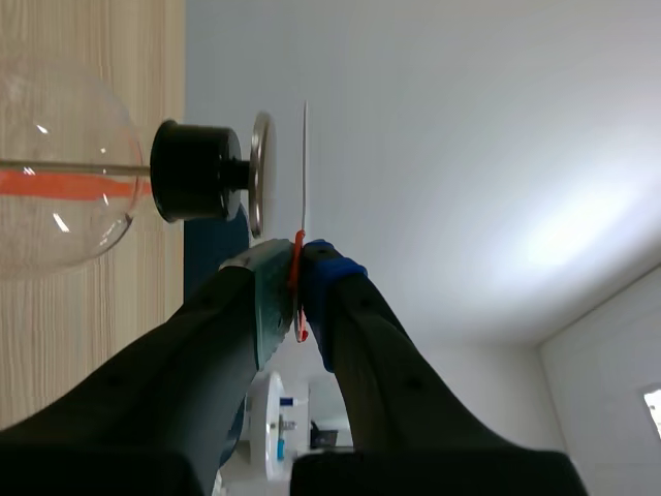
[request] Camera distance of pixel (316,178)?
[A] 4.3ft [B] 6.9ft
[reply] [A] 4.3ft
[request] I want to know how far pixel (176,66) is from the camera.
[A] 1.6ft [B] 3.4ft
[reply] [A] 1.6ft
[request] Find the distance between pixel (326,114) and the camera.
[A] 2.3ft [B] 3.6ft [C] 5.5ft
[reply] [B] 3.6ft
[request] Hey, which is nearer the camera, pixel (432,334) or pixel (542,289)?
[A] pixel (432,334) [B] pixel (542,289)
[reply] [B] pixel (542,289)
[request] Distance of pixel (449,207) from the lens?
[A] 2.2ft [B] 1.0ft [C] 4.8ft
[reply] [C] 4.8ft
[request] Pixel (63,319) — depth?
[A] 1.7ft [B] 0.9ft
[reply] [B] 0.9ft
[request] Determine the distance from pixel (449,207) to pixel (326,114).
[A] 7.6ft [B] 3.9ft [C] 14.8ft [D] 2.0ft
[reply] [D] 2.0ft
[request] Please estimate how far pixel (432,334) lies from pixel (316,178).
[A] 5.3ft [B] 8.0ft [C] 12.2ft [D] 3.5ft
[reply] [A] 5.3ft
